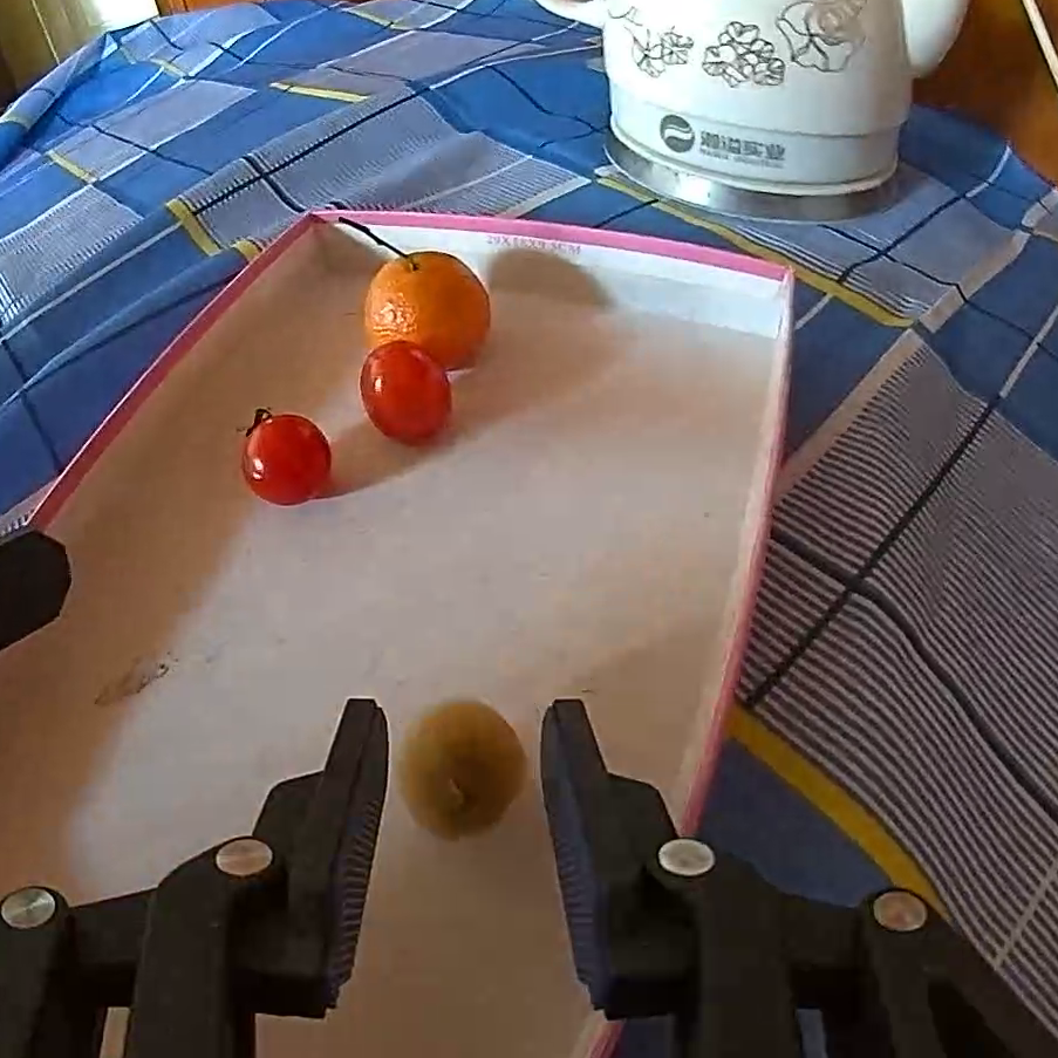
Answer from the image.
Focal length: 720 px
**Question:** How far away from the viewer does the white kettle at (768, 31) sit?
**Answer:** The depth is 20.9 cm.

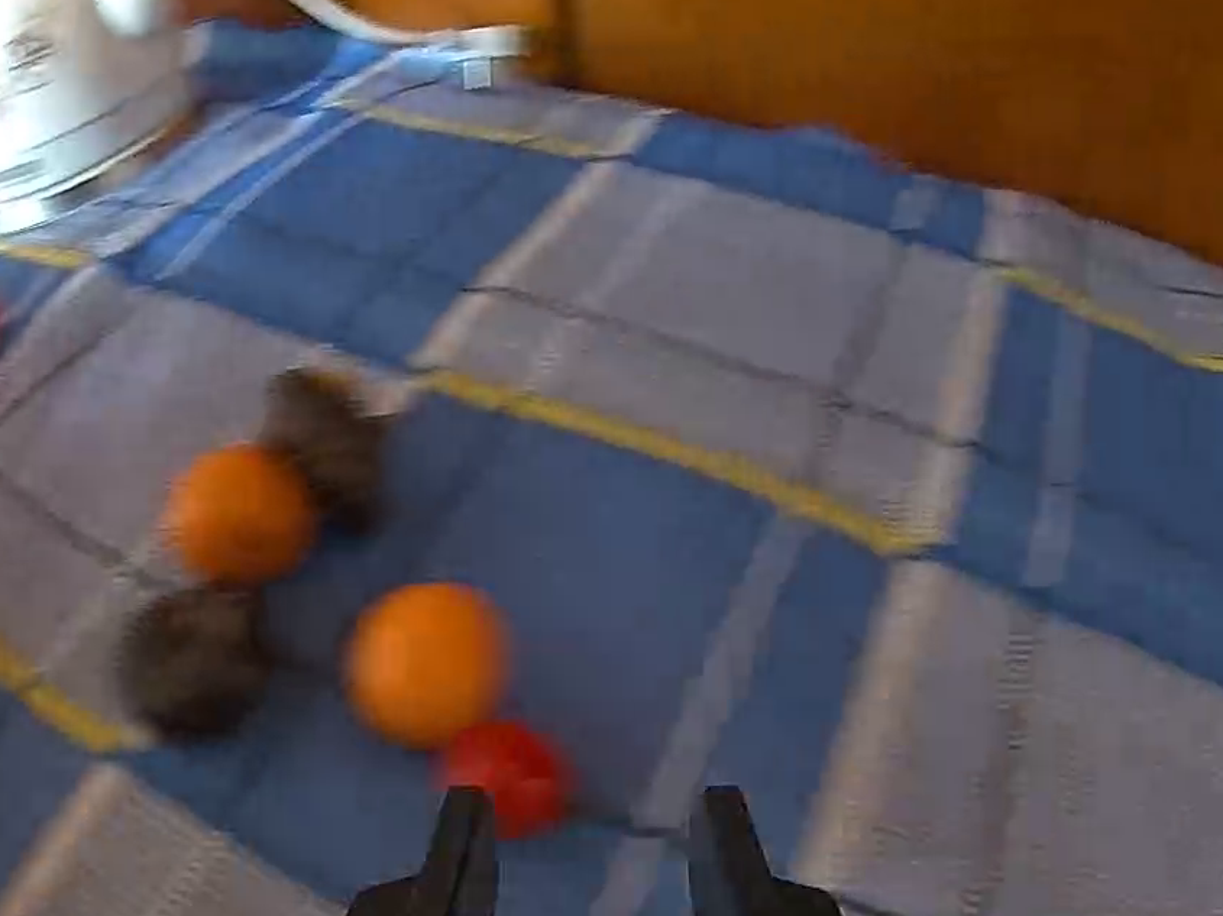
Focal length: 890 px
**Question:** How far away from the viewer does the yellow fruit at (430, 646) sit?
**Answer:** The depth is 20.0 cm.

